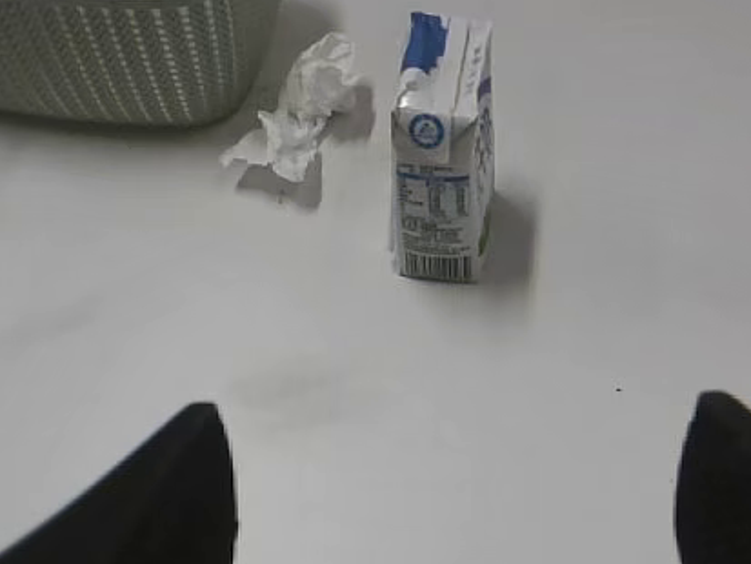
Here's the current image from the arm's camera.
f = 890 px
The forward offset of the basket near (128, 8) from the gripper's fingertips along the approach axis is 0.295m.
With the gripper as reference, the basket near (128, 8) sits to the left.
